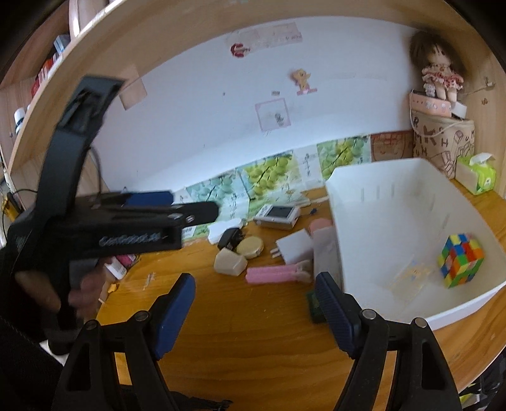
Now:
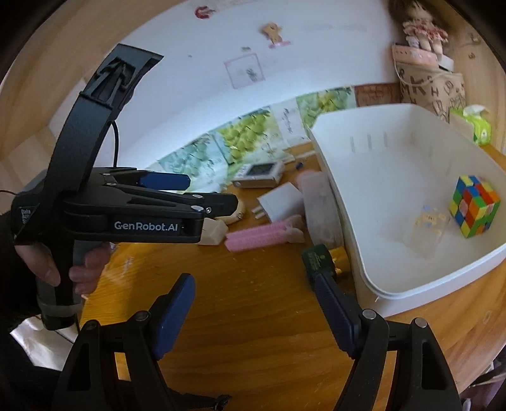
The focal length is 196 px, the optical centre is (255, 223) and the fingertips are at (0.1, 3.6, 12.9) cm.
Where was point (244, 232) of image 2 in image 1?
[262, 269]
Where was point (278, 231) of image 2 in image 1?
[290, 272]
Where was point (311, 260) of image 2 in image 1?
[313, 300]
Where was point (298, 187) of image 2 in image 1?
[310, 234]
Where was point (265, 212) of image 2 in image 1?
[281, 253]
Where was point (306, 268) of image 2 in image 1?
[309, 305]
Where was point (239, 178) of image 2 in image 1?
[260, 218]
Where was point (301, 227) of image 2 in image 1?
[309, 270]
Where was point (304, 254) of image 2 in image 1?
[308, 294]
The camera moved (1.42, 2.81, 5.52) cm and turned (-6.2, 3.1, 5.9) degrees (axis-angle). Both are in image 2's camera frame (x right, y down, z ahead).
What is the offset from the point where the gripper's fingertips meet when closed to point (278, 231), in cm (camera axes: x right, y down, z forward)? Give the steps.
In image 1: (290, 272)
Lens distortion: too large to triangulate
Estimated depth ≈ 24.0 cm
Right of the camera = (x − centre x) × depth ÷ focal length = (278 − 255) × 24.0 ÷ 196 = 2.8 cm
Down from the camera = (y − centre y) × depth ÷ focal length = (231 − 223) × 24.0 ÷ 196 = 1.0 cm
From the fingertips = (right, down, depth) − fingertips = (2.8, 1.0, 24.0) − (0.1, 3.6, 12.9) = (2.7, -2.6, 11.1) cm
If I closed now, would that point be between the fingertips? no
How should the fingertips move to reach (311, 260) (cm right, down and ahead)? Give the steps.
In image 1: (313, 300)
Lens distortion: too large to triangulate
Estimated depth ≈ 17.8 cm
Right of the camera ≈ 5.2 cm
Down from the camera ≈ 3.5 cm
From the fingertips = (right, down, depth) − fingertips = (5.2, 3.5, 17.8) − (0.1, 3.6, 12.9) = (5.1, -0.1, 4.9) cm
If I closed now, would that point be between the fingertips? no
